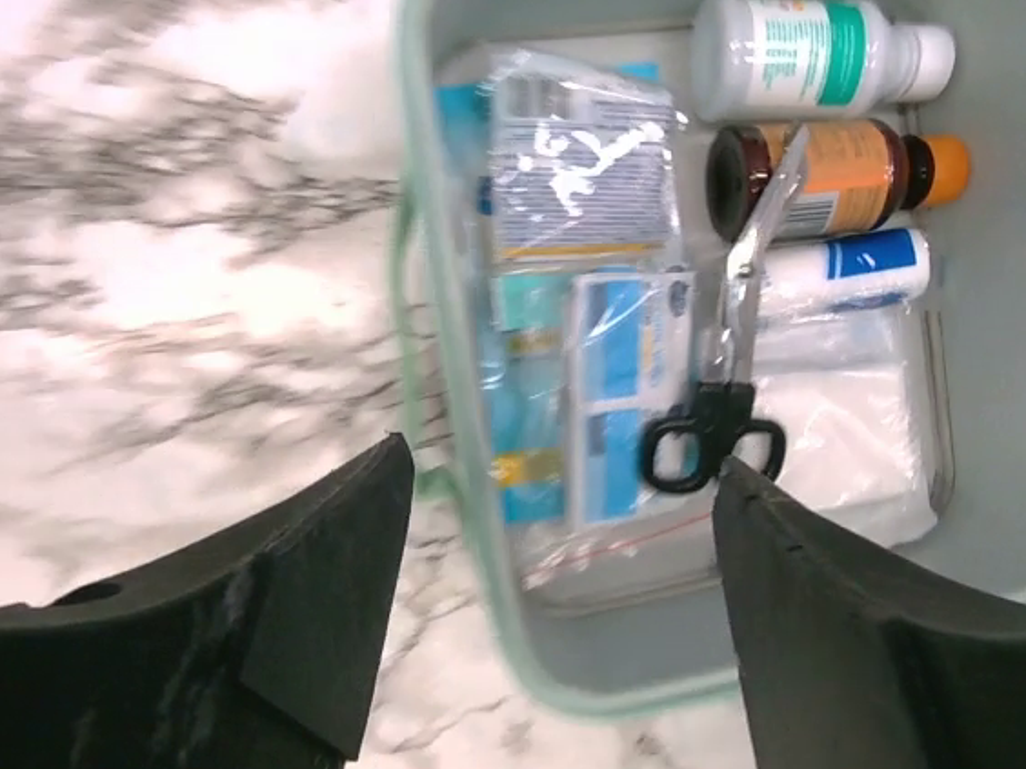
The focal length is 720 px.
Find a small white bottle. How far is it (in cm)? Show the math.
Pixel: (774, 57)
Edges: (692, 57), (954, 57)
Span in the image = 954 - 692 = 262 px
Physical span ≈ 10.3 cm
Distance from the camera = focal length · physical span / span in the image = 720 · 10.3 / 262 = 28.3 cm
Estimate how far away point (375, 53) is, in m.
0.28
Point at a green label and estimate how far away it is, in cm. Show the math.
Pixel: (846, 24)
Edges: (839, 104), (847, 4)
Span in the image = √((847 - 839)² + (104 - 4)²) = 100 px
Physical span ≈ 3.5 cm
Distance from the camera = focal length · physical span / span in the image = 720 · 3.5 / 100 = 25.2 cm
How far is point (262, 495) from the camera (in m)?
0.28
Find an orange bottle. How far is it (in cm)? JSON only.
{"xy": [866, 173], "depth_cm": 26.8}
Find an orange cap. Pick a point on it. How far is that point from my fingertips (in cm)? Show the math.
Where the fingertips would meet: at (552, 473), depth ≈ 14.9 cm
Orange cap: at (952, 157), depth ≈ 28.3 cm
Forward = object depth - fingertip depth = 28.3 - 14.9 = 13.4 cm
Right of the fingertips ≈ 15.4 cm
Down from the fingertips ≈ -10.9 cm
Total distance = √(forward² + right² + down²) = √(13.4² + 15.4² + (-10.9)²) = 23.1 cm
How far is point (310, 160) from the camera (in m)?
0.28
